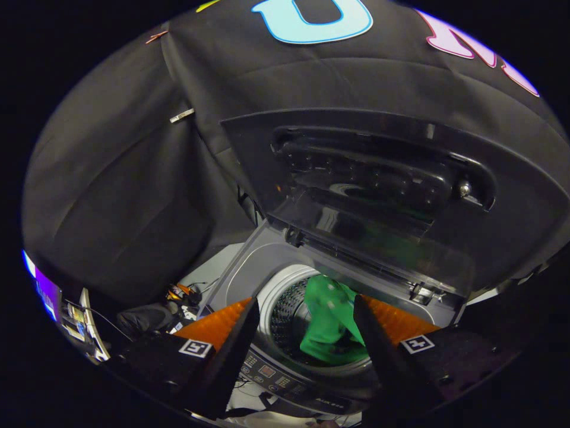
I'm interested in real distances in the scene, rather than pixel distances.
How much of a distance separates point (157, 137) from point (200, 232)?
0.60 metres

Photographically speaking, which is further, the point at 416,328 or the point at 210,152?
the point at 210,152

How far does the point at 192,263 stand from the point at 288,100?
0.99 m

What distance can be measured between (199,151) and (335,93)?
25.82 inches

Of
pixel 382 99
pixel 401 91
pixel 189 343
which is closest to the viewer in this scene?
pixel 189 343

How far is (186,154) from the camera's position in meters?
0.76

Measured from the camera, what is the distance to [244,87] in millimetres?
512

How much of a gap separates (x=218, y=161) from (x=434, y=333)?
950 millimetres

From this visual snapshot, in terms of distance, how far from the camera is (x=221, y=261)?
768mm

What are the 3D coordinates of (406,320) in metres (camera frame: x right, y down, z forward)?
(0.072, 0.074, 0.084)

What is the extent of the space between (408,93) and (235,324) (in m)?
0.55

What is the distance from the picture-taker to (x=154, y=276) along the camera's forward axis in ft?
2.64

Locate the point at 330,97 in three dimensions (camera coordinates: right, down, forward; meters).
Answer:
(0.109, -0.361, 0.422)

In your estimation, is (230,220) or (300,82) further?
(230,220)

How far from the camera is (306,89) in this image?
43.5 cm

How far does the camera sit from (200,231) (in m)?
0.97

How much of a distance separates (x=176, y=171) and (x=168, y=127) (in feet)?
0.77

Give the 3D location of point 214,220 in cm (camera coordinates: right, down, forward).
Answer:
(-38.7, 3.6, 102.0)

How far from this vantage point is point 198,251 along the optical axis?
3.272ft

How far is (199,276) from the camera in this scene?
0.77 meters

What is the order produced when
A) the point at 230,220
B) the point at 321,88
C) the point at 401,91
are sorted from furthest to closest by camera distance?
1. the point at 230,220
2. the point at 321,88
3. the point at 401,91

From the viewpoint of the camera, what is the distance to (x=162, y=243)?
0.82 m
